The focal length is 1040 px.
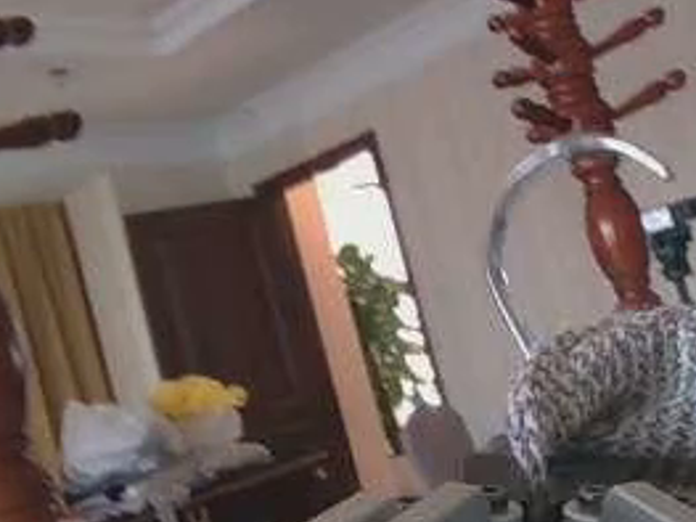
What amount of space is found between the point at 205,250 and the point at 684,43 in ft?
8.50

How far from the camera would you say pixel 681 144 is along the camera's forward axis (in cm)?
381.4

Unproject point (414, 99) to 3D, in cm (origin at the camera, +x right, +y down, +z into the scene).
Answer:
(31.0, -74.1, 474.2)

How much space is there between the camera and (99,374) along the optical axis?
5.18 metres

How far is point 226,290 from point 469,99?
5.291ft

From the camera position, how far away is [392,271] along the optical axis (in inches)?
199.07

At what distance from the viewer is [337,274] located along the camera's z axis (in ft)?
17.78

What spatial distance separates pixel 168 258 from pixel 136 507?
6.499 ft

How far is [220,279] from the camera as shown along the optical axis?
5.28 m

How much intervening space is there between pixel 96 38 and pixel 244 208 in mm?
1523

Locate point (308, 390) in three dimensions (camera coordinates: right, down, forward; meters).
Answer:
(-0.189, 0.661, 5.402)

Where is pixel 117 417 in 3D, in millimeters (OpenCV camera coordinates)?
(-738, 506, 3508)

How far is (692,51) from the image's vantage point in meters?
3.74

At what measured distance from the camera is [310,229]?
5482mm

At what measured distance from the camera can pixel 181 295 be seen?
5.14m

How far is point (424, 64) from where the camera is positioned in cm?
466.3
